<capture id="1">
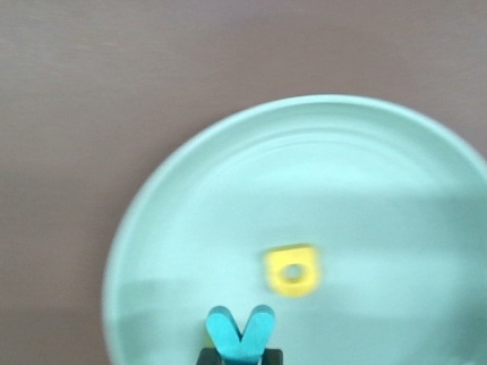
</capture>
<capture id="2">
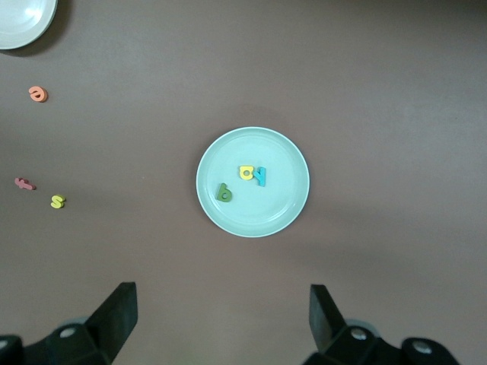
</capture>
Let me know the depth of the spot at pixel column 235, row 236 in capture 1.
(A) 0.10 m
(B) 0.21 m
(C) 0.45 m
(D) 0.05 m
B
